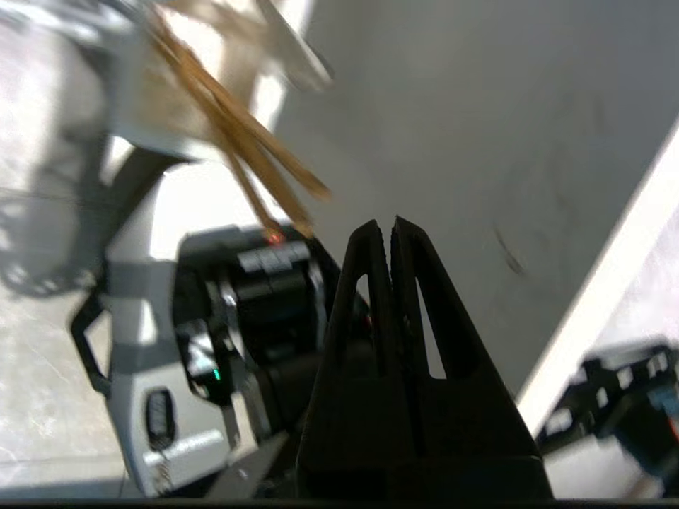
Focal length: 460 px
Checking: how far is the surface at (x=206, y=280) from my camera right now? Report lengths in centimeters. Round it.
around 71 centimeters
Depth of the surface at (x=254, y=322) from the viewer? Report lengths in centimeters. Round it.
around 76 centimeters
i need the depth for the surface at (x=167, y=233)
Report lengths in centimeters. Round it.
around 63 centimeters
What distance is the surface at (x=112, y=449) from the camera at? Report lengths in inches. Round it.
around 40 inches
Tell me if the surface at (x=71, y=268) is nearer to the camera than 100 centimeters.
yep
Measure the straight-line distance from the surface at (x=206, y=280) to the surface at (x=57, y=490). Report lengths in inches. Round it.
around 27 inches
